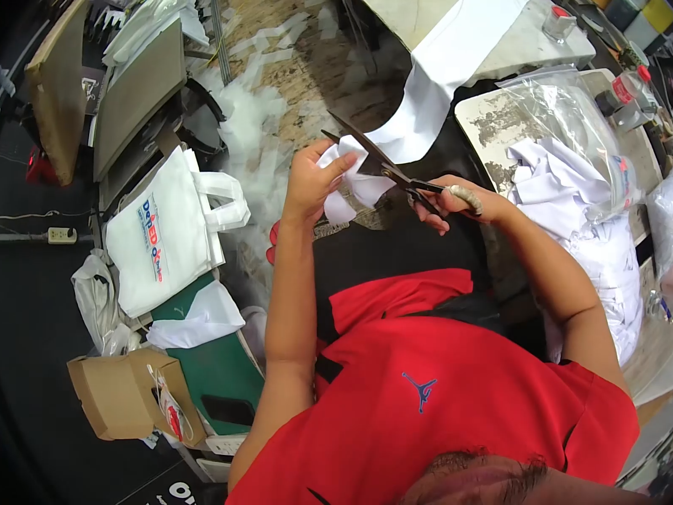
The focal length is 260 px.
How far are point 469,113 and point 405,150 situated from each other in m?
0.15

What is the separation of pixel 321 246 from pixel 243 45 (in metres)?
1.80

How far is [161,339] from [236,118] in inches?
53.14

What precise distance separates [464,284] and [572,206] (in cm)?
25.1

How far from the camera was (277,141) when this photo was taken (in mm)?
1323

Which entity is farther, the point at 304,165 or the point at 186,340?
the point at 186,340

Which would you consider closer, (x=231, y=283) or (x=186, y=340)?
(x=186, y=340)

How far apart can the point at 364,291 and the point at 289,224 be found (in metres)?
0.23

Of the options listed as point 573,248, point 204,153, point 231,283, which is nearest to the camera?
point 573,248

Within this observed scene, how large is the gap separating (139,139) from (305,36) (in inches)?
50.12

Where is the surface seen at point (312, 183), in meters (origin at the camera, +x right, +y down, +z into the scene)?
(-0.031, -0.086, 0.322)

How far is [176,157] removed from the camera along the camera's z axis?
1.598 ft

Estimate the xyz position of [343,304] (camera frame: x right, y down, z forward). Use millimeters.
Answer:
(14, 104, 516)

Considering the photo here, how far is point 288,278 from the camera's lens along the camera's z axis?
37.1 cm

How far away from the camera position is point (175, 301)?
1.844 ft

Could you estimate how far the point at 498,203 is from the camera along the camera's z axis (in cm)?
29.9

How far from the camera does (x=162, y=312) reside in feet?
1.92

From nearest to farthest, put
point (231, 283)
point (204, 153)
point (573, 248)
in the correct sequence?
point (573, 248), point (204, 153), point (231, 283)

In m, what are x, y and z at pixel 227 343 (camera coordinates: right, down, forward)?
(-0.245, 0.201, 0.519)

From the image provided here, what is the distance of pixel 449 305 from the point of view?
0.43 metres

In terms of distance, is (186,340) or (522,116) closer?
(522,116)

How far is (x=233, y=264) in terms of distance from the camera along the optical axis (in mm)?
1367

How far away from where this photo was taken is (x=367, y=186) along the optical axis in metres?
0.38
